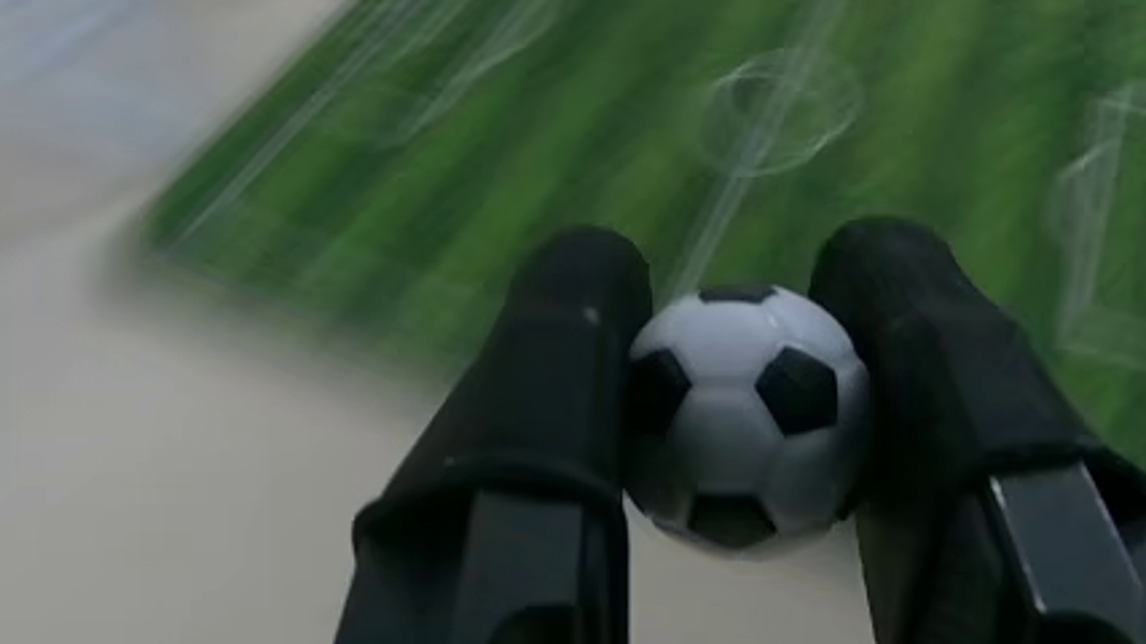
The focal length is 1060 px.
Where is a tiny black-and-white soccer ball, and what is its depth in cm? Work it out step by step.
Position in the image: (742, 409)
Edge pixels: (748, 291), (748, 548)
Span in pixels = 548 - 291 = 257 px
True span ≈ 2.0 cm
Depth = focal length · true span / span in pixels = 1060 · 2.0 / 257 = 8.2 cm
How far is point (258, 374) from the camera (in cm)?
20.9
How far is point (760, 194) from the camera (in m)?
0.237
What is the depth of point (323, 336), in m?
0.215
